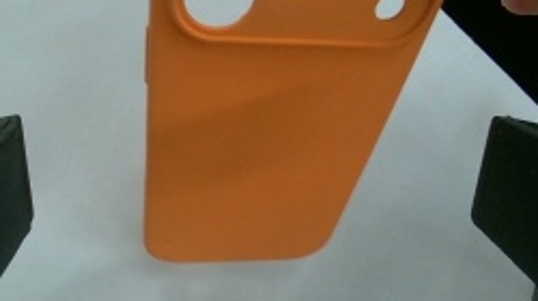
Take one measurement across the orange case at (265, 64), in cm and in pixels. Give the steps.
Real span ≈ 7.5 cm
Edge pixels: (147, 63), (409, 67)
Span in pixels = √((409 - 147)² + (67 - 63)²) = 262 px
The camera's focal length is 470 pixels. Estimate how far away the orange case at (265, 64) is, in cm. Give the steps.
Depth = focal length × real span / span in pixels = 470 × 7.5 / 262 = 13.5 cm
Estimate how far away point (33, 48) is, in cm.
22.8
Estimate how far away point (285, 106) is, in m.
0.140
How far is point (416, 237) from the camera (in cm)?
28.1
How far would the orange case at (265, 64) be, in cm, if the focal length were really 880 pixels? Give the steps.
Depth = focal length × real span / span in pixels = 880 × 7.5 / 262 = 25.2 cm
